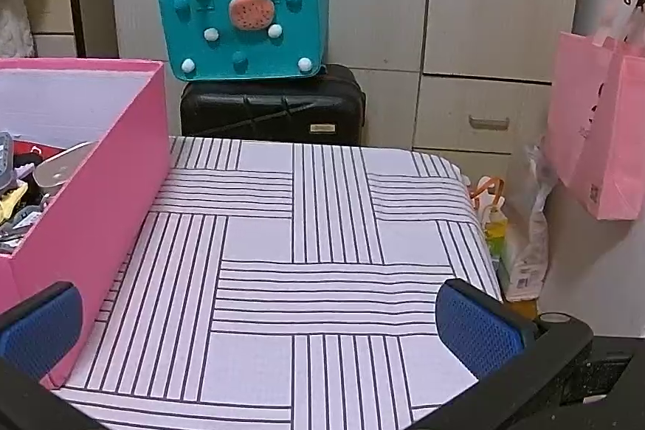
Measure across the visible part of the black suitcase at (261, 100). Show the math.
Physical size ≈ 35.5 cm
Edge pixels: (182, 97), (365, 105)
Apparent size = √((365 - 182)² + (105 - 97)²) = 183 px
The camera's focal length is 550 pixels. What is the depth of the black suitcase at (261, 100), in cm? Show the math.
Distance = focal length × physical size / apparent size = 550 × 35.5 / 183 = 106.7 cm
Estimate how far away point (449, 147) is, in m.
1.27
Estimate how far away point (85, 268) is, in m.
0.34
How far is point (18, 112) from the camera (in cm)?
53.8
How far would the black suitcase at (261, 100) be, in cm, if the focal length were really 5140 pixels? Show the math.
Distance = focal length × physical size / apparent size = 5140 × 35.5 / 183 = 997.1 cm
